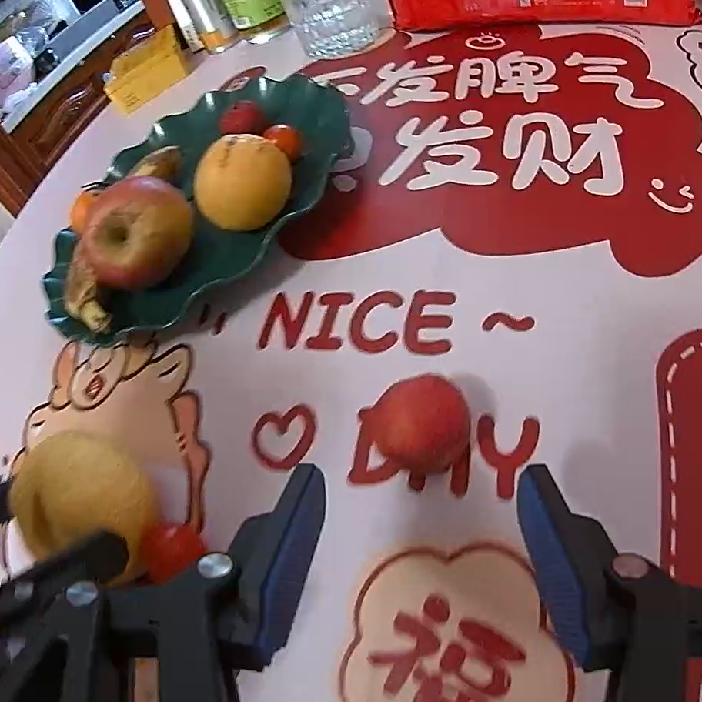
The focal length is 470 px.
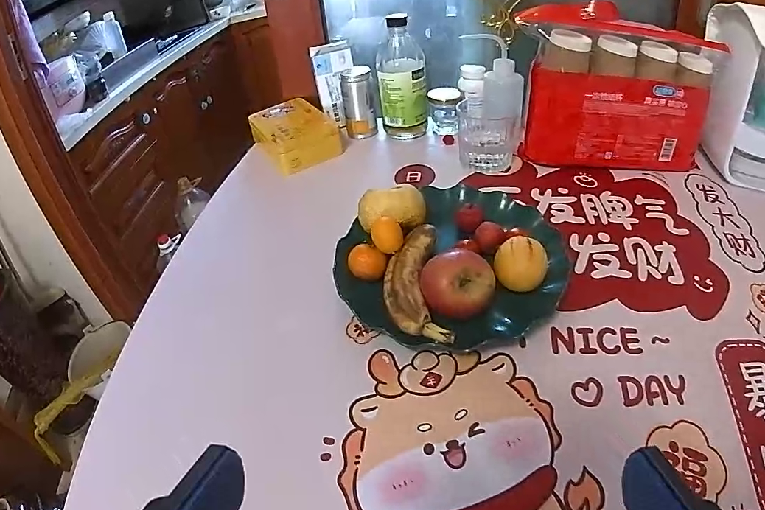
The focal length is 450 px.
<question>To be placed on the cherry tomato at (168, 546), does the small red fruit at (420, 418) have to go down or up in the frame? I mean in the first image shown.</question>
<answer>Down.</answer>
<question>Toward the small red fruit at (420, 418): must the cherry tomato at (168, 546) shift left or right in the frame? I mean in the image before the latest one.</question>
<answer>Right.</answer>
